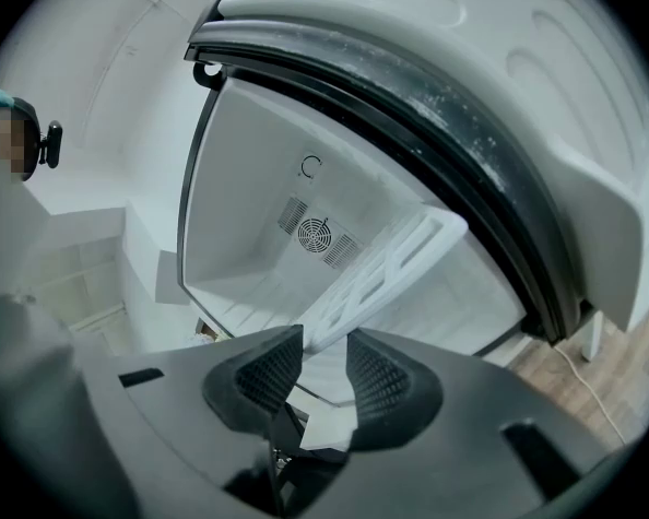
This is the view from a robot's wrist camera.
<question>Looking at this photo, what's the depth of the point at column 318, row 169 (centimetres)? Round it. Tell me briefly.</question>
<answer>Roughly 30 centimeters.</answer>
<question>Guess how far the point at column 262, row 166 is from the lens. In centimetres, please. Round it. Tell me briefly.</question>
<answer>Roughly 24 centimeters from the viewpoint.</answer>
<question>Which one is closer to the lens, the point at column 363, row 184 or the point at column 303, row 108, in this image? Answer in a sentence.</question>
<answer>The point at column 303, row 108 is closest.</answer>
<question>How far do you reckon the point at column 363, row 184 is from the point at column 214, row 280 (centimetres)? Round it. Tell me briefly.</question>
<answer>37 centimeters or so.</answer>
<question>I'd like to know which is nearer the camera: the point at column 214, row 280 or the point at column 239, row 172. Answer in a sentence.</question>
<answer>The point at column 239, row 172 is the nearer one.</answer>
